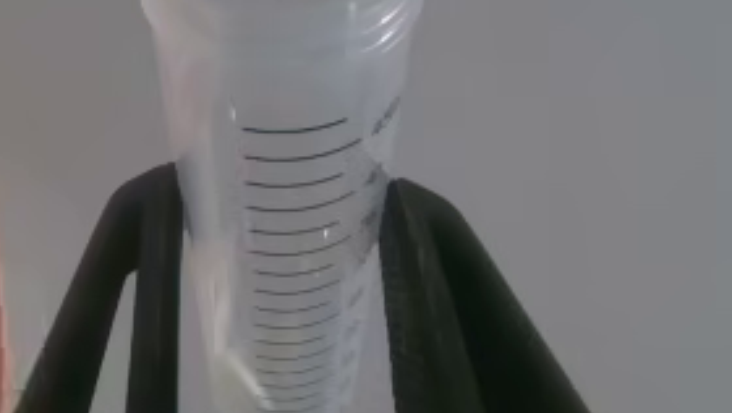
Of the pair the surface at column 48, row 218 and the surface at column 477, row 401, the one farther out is the surface at column 48, row 218.
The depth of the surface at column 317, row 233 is 0.125 m.
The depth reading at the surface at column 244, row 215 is 0.122 m.
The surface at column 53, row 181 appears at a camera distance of 0.291 m.
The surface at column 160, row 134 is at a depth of 0.291 m.
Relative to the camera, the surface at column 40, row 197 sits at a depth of 0.293 m.
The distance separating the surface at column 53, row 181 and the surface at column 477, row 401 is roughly 0.239 m.
